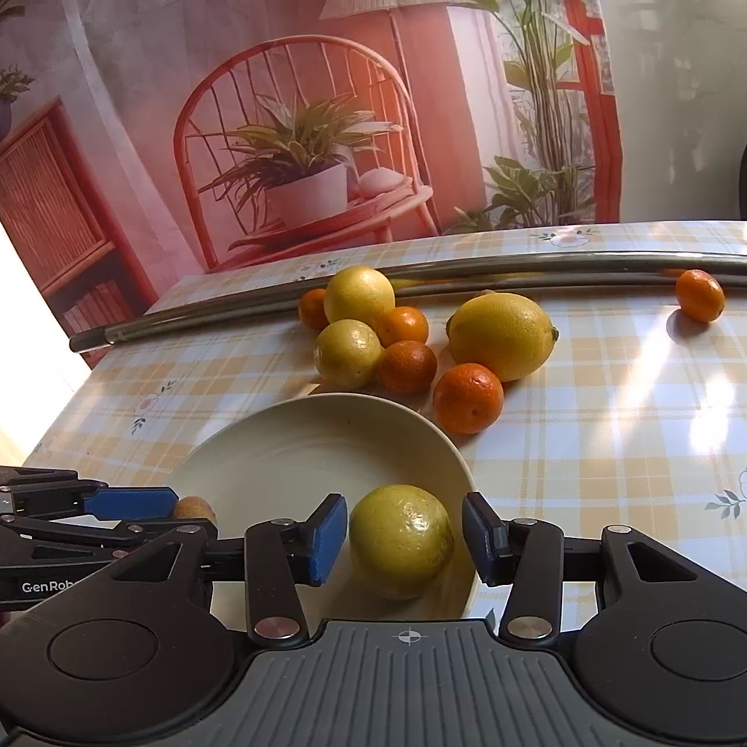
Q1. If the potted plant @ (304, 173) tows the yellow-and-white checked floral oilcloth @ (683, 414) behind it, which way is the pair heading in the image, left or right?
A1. left

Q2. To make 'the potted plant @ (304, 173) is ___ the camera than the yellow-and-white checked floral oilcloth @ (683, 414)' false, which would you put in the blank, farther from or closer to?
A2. closer to

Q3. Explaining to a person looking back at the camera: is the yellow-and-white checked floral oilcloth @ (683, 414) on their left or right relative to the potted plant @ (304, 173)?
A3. left

